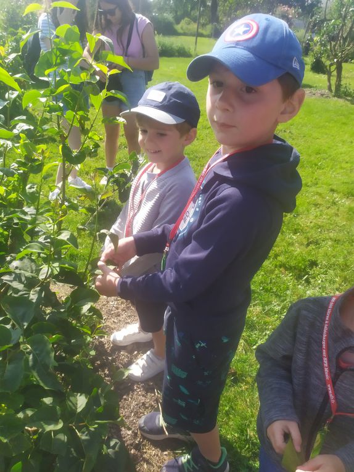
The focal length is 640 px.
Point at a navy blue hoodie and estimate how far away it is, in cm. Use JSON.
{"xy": [221, 240], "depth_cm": 130.6}
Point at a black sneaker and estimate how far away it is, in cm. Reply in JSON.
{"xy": [160, 429], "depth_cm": 184.5}
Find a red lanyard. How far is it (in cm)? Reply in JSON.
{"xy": [192, 197], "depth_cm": 148.6}
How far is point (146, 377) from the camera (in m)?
2.029
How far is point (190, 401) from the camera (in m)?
1.550
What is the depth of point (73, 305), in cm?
142.8
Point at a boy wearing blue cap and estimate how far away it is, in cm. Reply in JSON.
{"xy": [219, 229], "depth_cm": 130.7}
